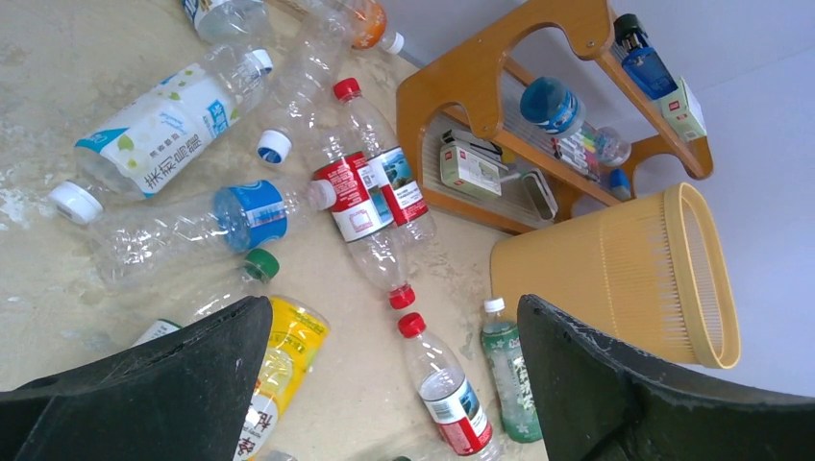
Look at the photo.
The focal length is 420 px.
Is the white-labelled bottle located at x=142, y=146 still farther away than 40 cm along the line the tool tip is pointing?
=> no
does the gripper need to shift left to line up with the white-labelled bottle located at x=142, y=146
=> yes
